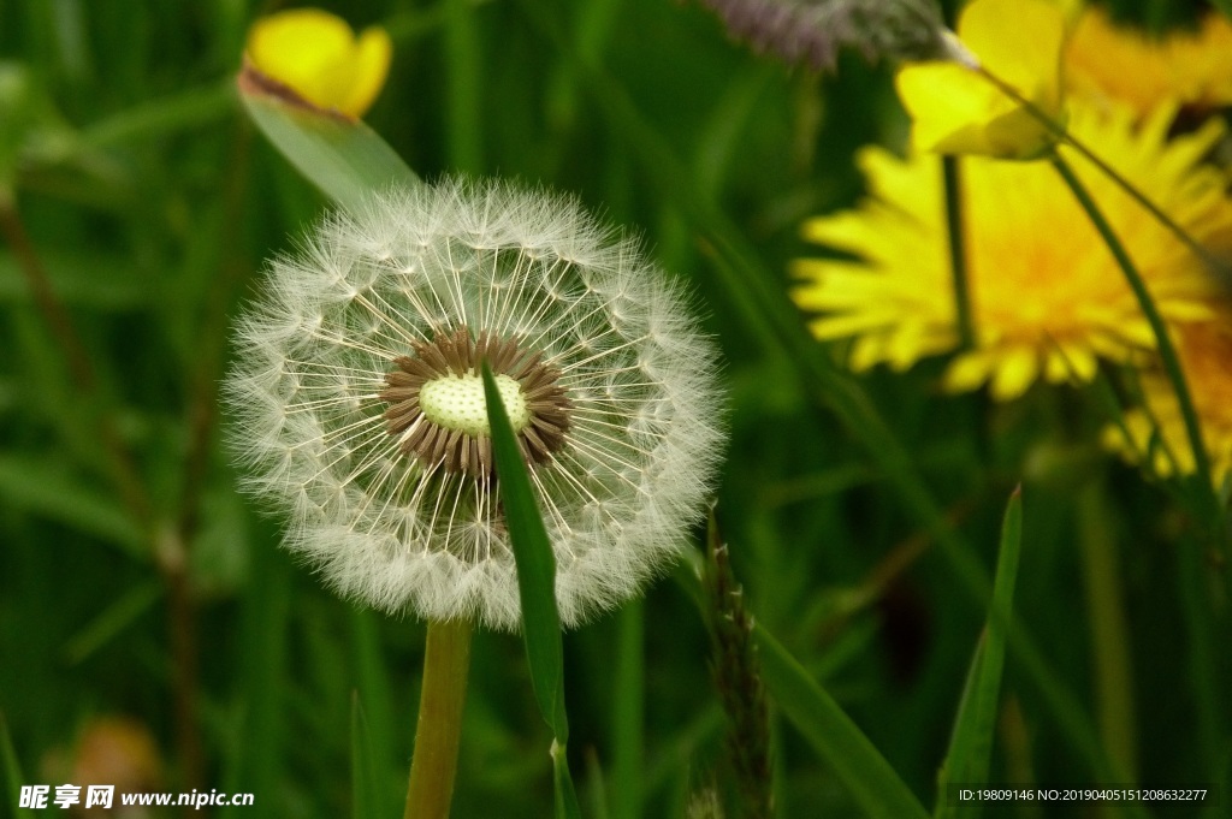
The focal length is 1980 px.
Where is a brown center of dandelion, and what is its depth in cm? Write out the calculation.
Location: (460, 401)
Edge pixels: (378, 396), (570, 405)
Apparent size = √((570 - 378)² + (405 - 396)²) = 192 px
Actual size ≈ 1.7 cm
Distance = focal length × actual size / apparent size = 1980 × 1.7 / 192 = 17.5 cm
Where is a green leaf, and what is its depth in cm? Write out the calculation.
Location: (531, 565)
Edge pixels: (486, 366), (564, 743)
Apparent size = √((564 - 486)² + (743 - 366)²) = 385 px
Actual size ≈ 3.0 cm
Distance = focal length × actual size / apparent size = 1980 × 3.0 / 385 = 15.4 cm
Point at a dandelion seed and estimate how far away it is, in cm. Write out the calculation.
Location: (422, 414)
Edge pixels: (238, 358), (718, 444)
Apparent size = √((718 - 238)² + (444 - 358)²) = 488 px
Actual size ≈ 4.6 cm
Distance = focal length × actual size / apparent size = 1980 × 4.6 / 488 = 18.7 cm
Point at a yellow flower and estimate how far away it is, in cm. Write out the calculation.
Location: (321, 58)
Edge pixels: (249, 33), (385, 81)
Apparent size = √((385 - 249)² + (81 - 33)²) = 144 px
Actual size ≈ 1.6 cm
Distance = focal length × actual size / apparent size = 1980 × 1.6 / 144 = 22.0 cm
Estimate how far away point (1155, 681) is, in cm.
27.3
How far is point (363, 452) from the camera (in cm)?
18.2
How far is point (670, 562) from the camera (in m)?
0.176
